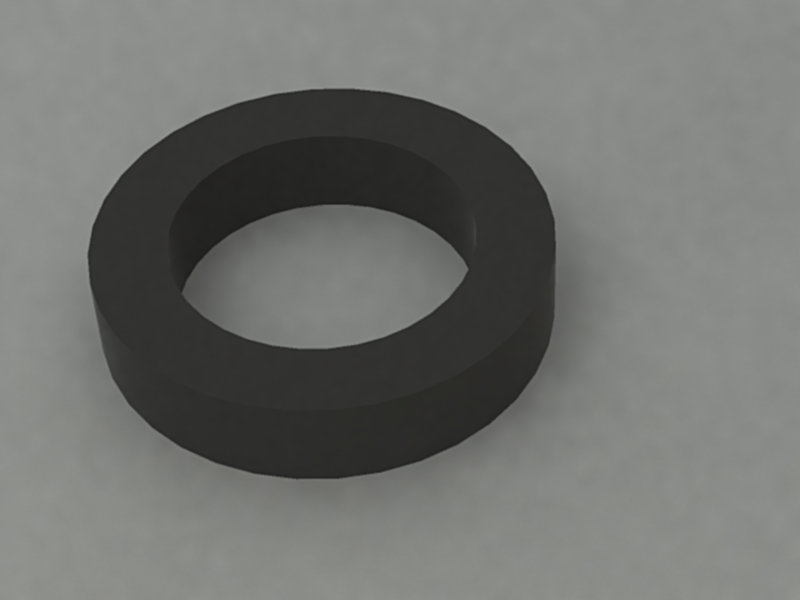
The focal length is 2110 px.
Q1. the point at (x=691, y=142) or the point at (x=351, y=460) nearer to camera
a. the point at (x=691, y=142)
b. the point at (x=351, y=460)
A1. b

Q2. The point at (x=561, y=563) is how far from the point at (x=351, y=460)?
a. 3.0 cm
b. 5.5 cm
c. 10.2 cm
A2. b

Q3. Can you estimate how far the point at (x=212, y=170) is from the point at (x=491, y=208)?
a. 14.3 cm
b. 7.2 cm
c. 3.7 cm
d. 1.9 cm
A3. b

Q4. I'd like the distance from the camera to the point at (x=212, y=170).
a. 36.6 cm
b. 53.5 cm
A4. b

